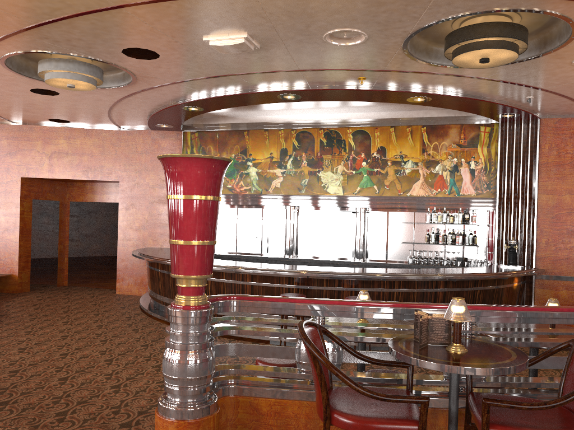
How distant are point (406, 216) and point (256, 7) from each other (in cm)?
594

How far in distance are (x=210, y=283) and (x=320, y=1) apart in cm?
445

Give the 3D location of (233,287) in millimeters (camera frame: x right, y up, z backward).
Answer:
(-774, -950, -7189)

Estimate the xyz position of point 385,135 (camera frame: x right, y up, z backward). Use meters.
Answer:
(1.86, 1.64, -9.40)

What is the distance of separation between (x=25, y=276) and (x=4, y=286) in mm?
443

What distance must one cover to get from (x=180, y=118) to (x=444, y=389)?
25.1ft

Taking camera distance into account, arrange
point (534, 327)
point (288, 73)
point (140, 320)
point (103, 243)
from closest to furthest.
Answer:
point (534, 327) → point (288, 73) → point (140, 320) → point (103, 243)

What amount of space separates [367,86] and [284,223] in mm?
4023

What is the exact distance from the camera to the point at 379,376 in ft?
9.15

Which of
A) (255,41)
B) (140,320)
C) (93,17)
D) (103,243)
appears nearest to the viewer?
(93,17)

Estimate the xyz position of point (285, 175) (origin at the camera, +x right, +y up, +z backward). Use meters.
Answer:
(-0.03, 0.93, -9.99)

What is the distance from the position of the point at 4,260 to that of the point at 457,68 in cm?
958

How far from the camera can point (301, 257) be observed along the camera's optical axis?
32.2ft

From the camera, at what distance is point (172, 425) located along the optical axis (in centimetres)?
244

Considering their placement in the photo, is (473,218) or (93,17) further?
(473,218)

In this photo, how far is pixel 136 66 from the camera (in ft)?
20.6

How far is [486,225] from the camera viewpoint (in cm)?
905

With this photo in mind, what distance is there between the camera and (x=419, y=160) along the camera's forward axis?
30.2 ft

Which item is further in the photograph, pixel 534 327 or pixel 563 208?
pixel 563 208

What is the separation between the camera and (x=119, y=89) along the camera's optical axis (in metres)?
7.46

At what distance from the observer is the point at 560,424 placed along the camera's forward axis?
7.26ft

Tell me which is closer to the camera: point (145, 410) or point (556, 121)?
point (145, 410)

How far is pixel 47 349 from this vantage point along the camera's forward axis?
6261 mm
